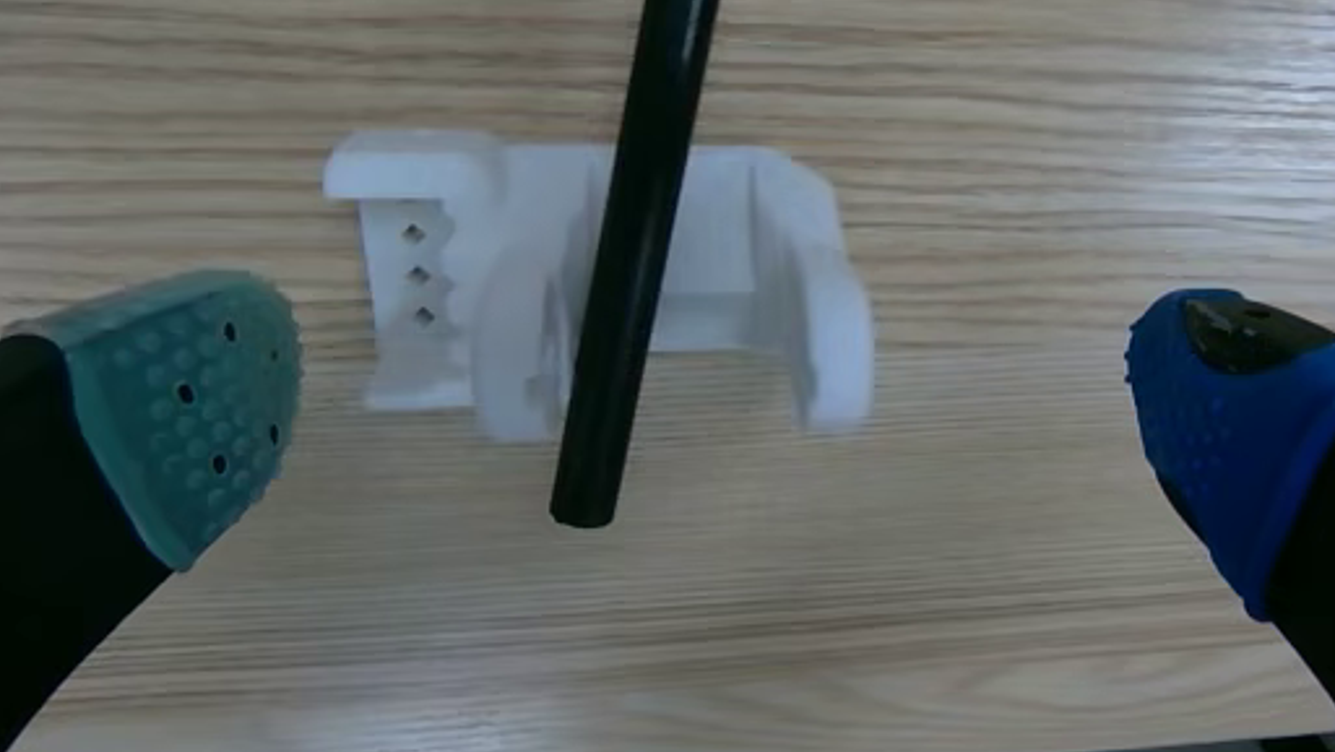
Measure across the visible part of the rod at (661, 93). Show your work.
Physical span ≈ 1.1 cm
Edge pixels: (629, 87), (698, 101)
Apparent span = √((698 − 629)² + (101 − 87)²) = 70 px
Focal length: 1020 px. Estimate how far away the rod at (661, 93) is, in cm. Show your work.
Depth = focal length × physical span / apparent span = 1020 × 1.1 / 70 = 16.0 cm
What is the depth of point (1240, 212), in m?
0.21
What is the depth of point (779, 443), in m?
0.22
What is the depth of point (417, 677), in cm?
23.6
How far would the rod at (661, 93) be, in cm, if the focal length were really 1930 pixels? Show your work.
Depth = focal length × physical span / apparent span = 1930 × 1.1 / 70 = 30.3 cm
